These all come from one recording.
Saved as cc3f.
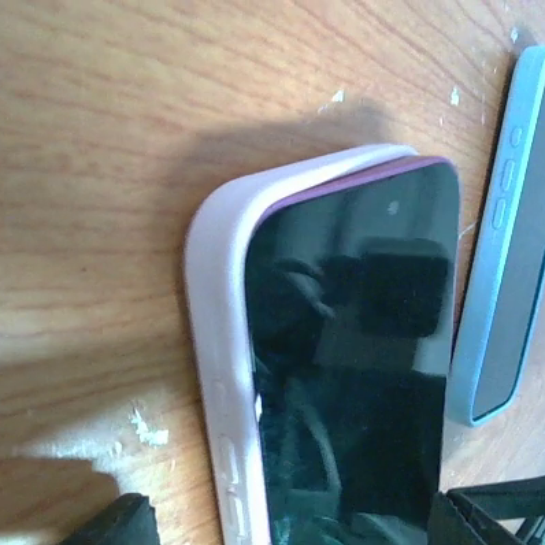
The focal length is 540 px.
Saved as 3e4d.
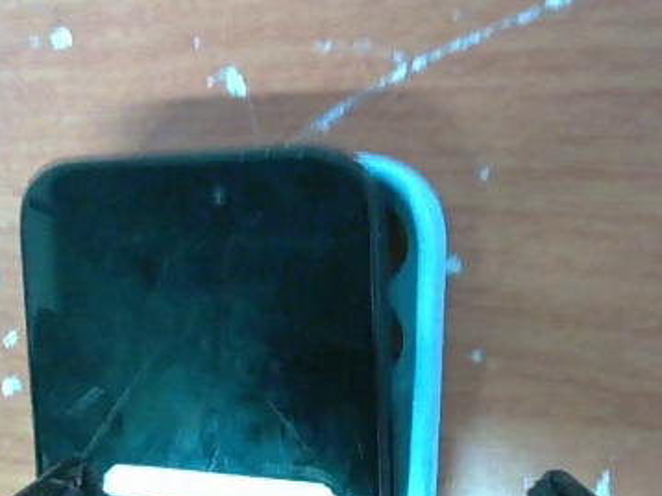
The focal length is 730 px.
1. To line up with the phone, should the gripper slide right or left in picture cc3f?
right
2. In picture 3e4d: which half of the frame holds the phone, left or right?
left
